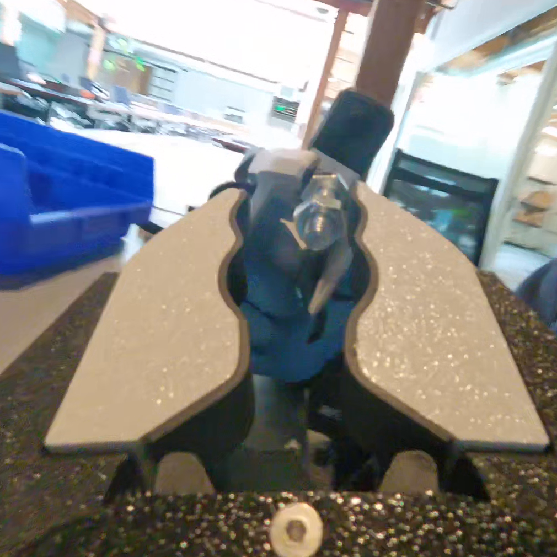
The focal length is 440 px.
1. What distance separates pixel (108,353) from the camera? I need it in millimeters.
I'd say 78 millimeters.
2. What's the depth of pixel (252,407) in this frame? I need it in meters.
Roughly 0.082 meters from the viewpoint.
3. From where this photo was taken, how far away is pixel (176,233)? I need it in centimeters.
I'd estimate 10.5 centimeters.
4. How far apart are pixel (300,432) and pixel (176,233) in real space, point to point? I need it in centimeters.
Best guess: 20.7 centimeters.
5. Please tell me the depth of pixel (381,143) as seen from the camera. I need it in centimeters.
Its depth is about 29.0 centimeters.
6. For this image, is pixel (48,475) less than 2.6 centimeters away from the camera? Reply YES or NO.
NO
